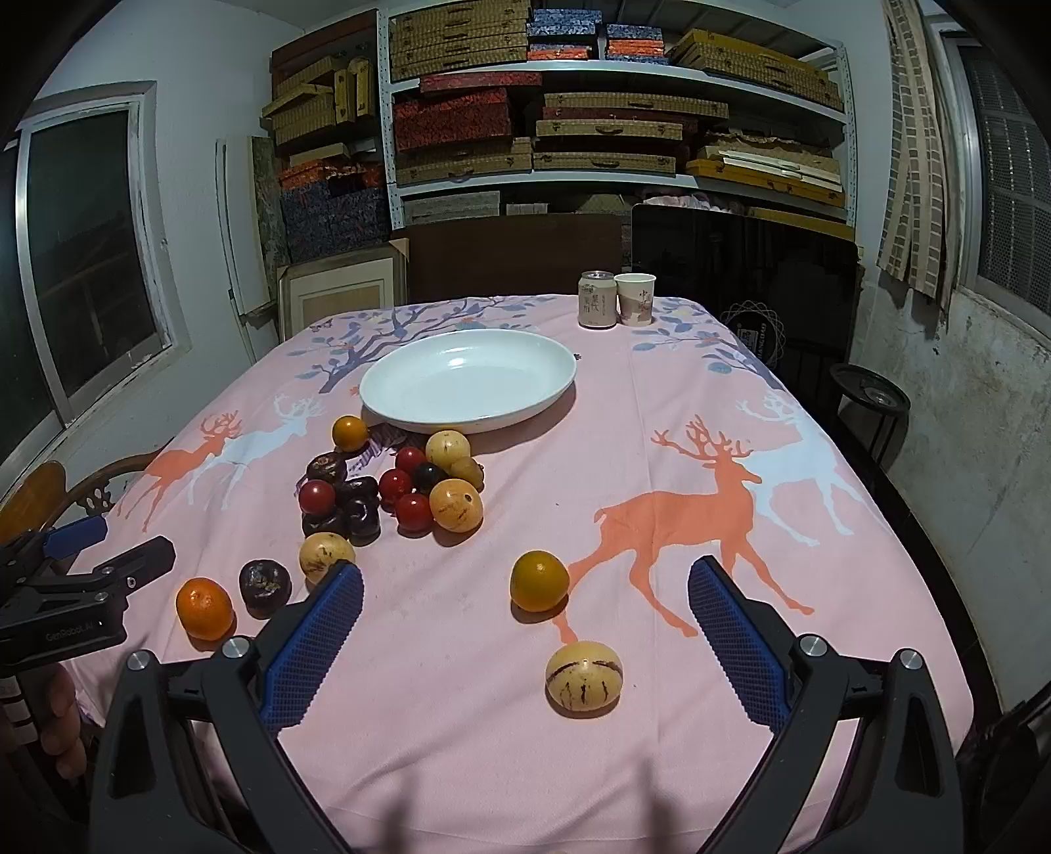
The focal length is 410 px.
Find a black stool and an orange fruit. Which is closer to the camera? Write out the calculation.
Black stool: pixel (869, 395), depth ~ 105.3 cm
Orange fruit: pixel (539, 580), depth ~ 23.3 cm
Depths: 23.3 < 105.3
Answer: orange fruit
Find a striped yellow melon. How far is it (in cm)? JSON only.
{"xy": [583, 677], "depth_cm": 17.8}
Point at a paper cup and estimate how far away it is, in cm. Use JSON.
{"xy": [636, 298], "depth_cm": 63.3}
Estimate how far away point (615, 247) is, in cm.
136.9
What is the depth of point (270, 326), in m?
1.546
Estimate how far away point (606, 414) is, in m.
0.434
